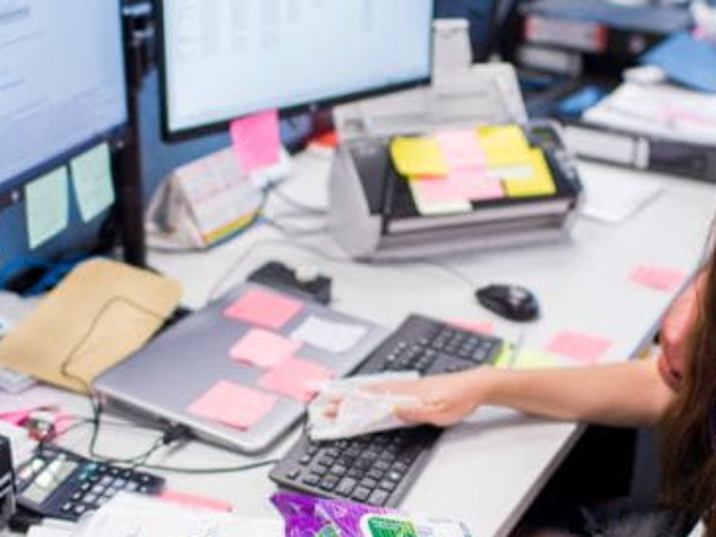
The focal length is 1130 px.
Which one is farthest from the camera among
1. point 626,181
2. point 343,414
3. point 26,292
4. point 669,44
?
point 669,44

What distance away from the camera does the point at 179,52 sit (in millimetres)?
1626

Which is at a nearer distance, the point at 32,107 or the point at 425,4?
the point at 32,107

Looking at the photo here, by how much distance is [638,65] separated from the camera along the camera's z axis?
8.72ft

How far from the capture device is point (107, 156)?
1.60 meters

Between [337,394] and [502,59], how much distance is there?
5.28 feet

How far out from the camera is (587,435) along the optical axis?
1.78 m

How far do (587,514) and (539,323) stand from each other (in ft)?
0.94

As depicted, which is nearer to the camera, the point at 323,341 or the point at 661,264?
the point at 323,341

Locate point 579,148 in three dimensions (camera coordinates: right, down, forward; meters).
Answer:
(0.45, -0.25, 2.28)

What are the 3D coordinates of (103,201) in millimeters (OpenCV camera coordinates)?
(-353, -94, 1606)

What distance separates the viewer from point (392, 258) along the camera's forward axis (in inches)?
71.5

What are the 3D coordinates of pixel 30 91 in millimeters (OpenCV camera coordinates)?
(-397, -216, 1408)

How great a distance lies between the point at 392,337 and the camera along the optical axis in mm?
1550

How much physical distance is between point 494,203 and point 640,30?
3.45ft

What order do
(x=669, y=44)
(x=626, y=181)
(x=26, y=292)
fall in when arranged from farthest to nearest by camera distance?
(x=669, y=44) > (x=626, y=181) > (x=26, y=292)

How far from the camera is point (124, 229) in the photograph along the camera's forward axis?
5.68 feet

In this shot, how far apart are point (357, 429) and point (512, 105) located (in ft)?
2.92

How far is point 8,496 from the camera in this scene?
1213mm

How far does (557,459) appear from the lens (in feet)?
4.47

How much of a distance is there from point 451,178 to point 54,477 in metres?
0.84

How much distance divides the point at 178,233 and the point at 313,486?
72 cm

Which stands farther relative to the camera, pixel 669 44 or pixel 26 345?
pixel 669 44
